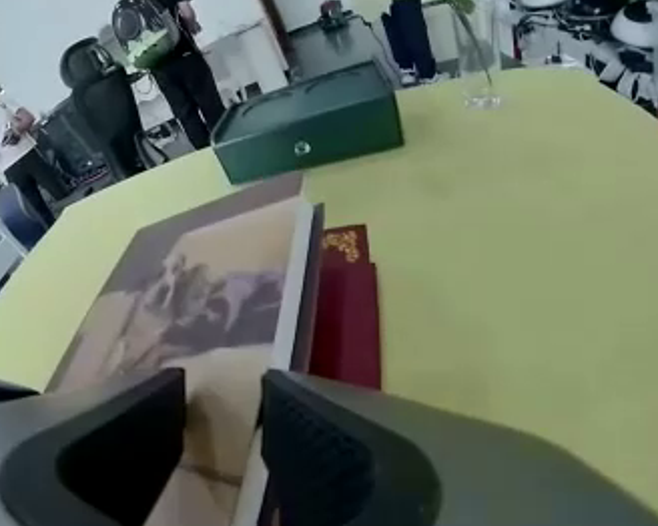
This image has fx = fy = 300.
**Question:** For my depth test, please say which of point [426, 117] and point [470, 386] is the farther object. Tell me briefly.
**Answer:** Point [426, 117] is more distant.

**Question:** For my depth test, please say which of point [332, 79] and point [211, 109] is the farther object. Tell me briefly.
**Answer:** Point [211, 109] is more distant.

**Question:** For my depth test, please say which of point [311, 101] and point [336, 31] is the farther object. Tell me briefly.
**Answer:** Point [336, 31] is more distant.

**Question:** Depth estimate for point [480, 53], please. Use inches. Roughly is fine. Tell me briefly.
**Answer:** Its depth is about 13in.

